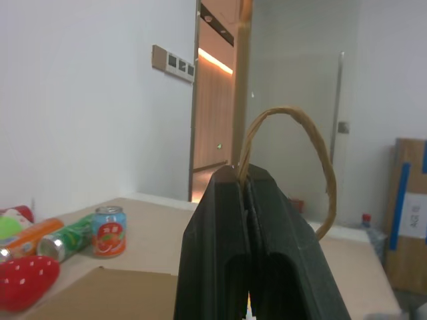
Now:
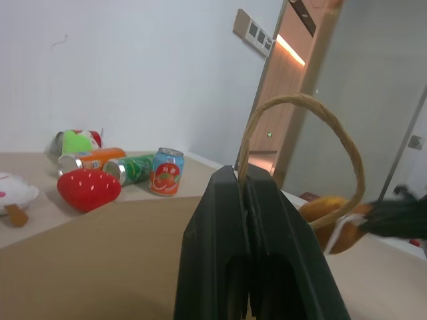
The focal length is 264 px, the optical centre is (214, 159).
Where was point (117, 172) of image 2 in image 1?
[53, 249]
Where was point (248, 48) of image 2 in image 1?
[172, 78]
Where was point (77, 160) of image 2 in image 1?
[2, 250]
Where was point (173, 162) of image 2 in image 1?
[114, 220]
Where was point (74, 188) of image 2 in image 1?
[0, 289]
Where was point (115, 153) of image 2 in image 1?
[49, 226]
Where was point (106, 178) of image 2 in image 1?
[39, 263]
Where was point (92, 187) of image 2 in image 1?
[22, 281]
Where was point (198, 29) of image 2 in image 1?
[115, 73]
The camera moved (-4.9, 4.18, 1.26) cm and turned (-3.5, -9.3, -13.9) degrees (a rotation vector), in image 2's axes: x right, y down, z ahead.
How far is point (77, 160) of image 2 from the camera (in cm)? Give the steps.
Same point in image 1: (2, 250)
Lens distortion: too large to triangulate
Depth by eye ≈ 45.8 cm
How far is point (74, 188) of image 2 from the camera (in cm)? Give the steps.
Same point in image 1: (0, 289)
Lens distortion: too large to triangulate
Depth by eye ≈ 37.4 cm
